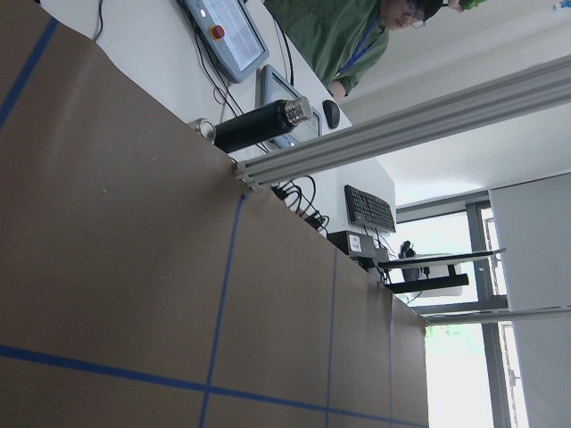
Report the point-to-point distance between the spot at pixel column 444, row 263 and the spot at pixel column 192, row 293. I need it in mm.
Approximately 822 millimetres
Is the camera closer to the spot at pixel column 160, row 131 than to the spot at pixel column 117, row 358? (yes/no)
No
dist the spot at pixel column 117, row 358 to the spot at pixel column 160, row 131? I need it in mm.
Approximately 334 millimetres
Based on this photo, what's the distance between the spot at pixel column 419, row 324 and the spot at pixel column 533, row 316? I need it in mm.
Approximately 385 millimetres
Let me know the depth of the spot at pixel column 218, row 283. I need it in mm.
Approximately 686 millimetres
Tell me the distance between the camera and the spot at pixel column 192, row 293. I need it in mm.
Approximately 631 millimetres
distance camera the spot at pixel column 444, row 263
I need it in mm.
Approximately 1192 millimetres
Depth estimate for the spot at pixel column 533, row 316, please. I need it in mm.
Approximately 1440 millimetres
